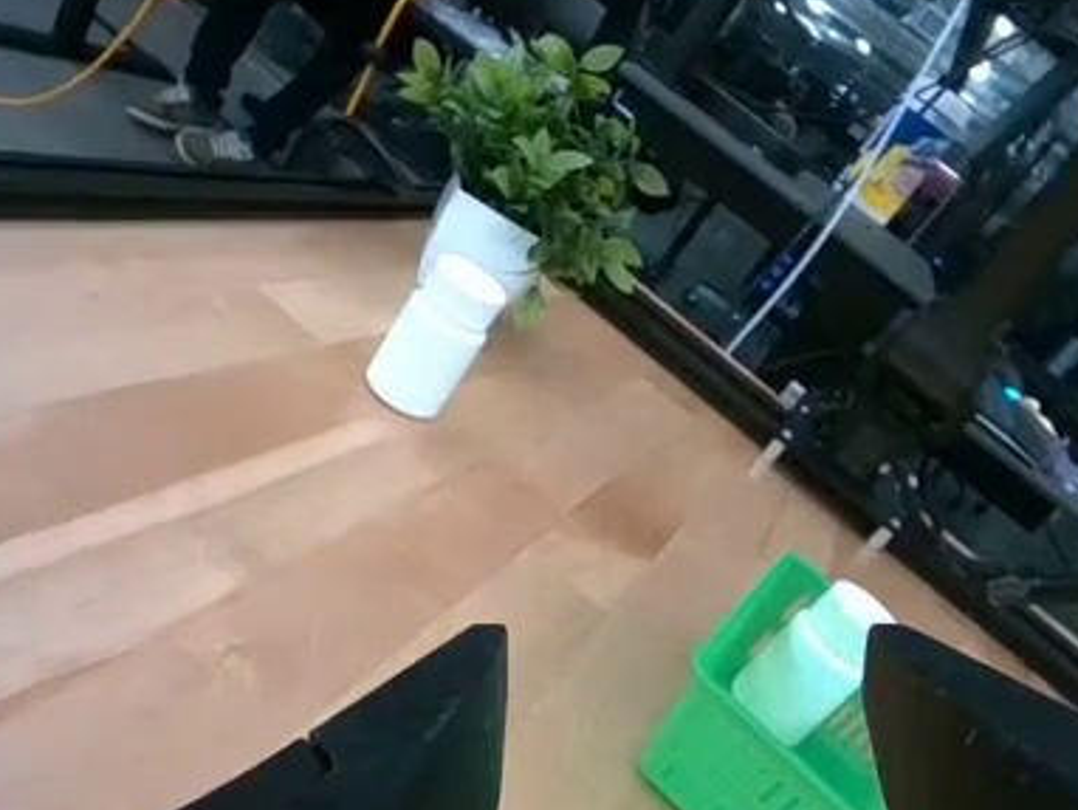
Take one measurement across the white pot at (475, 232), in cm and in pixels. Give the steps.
Actual span: about 6.1 cm
Edges: (432, 230), (527, 257)
Apparent span = sqrt((527 - 432)^2 + (257 - 230)^2) = 99 px
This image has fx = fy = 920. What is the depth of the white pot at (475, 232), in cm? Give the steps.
Depth = focal length * actual span / apparent span = 920 * 6.1 / 99 = 56.7 cm
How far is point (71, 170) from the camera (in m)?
0.402
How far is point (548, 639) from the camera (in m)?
0.378
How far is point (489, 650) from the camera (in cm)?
9.5
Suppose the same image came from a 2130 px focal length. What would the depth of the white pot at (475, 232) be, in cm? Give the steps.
Depth = focal length * actual span / apparent span = 2130 * 6.1 / 99 = 131.2 cm
